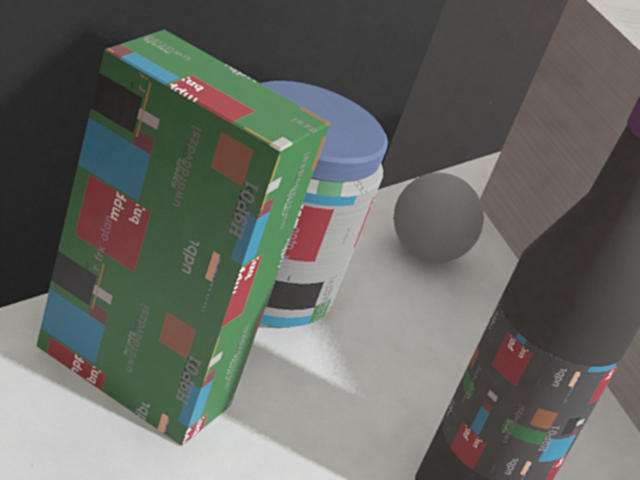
- How far does the camera sit from pixel <546, 221>?
- approx. 31 in
- Checking: how far is the box at <175, 230> from my camera right now?
- approx. 21 in
- Say which is more distant from the camera: the ball at <438, 217> or pixel <346, 83>.
- pixel <346, 83>
- Is pixel <229, 71> in front of pixel <513, 263>, as seen from the camera?
- yes
- Depth order question: does pixel <98, 38> come after pixel <306, 211> going away from the camera?
- yes
- Can you tell how far pixel <242, 307> is from the camera?
- approx. 21 in
